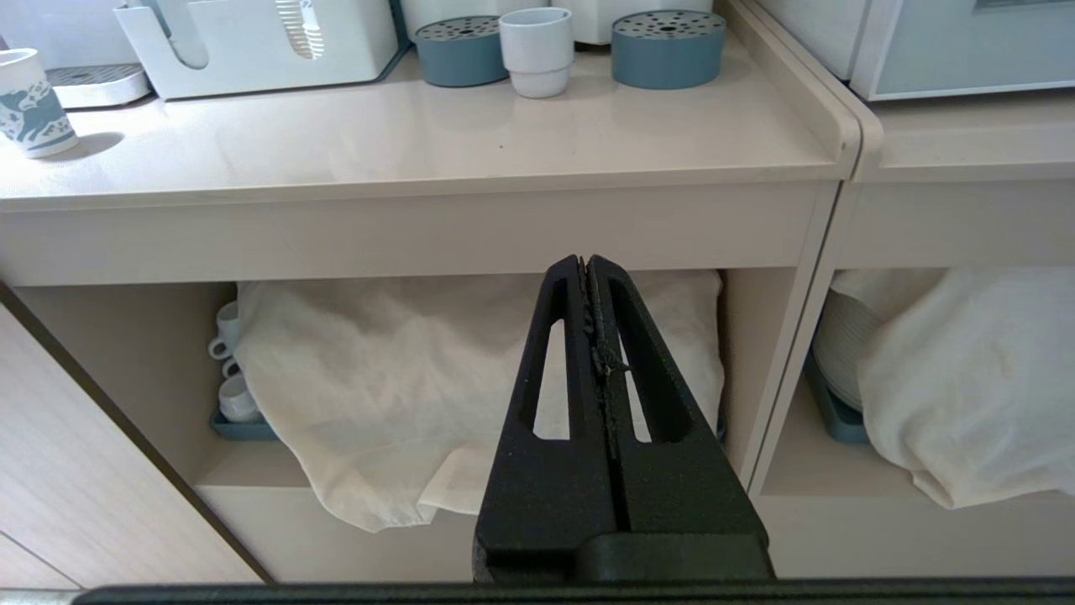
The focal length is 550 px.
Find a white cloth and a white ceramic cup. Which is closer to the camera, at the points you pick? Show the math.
White cloth: at (379, 358), depth ≈ 76.1 cm
White ceramic cup: at (535, 28), depth ≈ 52.5 cm
Compare the depths: 52.5 < 76.1
Answer: white ceramic cup
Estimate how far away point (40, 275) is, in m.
0.56
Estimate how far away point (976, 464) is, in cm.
70.6
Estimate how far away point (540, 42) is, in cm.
53.4
